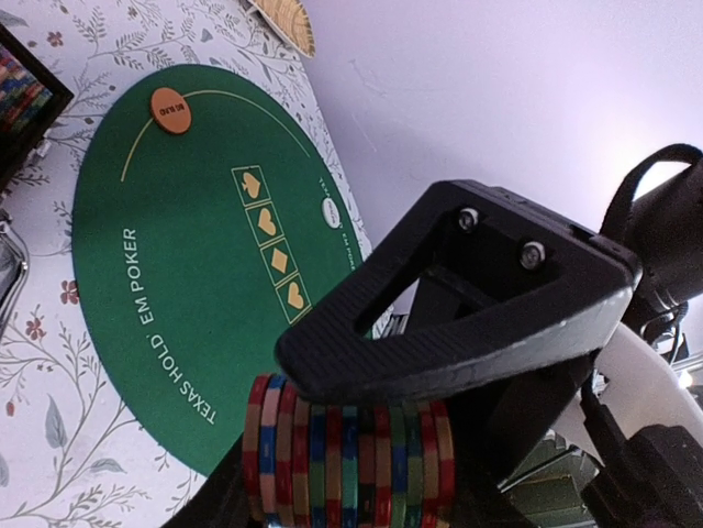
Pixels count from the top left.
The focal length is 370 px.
Q1. The spot at [274, 130] from the spot at [147, 449], distance? [inches] Reply in plain English.
A1. Close to 15.9 inches.

Q2. In this picture, how far from the camera is the spot at [274, 130]? [inches] Reply in plain English.
A2. 18.6 inches or so.

Q3. Depth estimate for the spot at [189, 186], please. [inches] Reply in plain English.
A3. I'd estimate 12.3 inches.

Q4. What is the depth value of the spot at [156, 257]? [inches] Reply in plain English.
A4. That's 10.4 inches.

Q5. From this vantage point, how far off is the spot at [147, 449]? [inches] Reply in plain English.
A5. 8.2 inches, roughly.

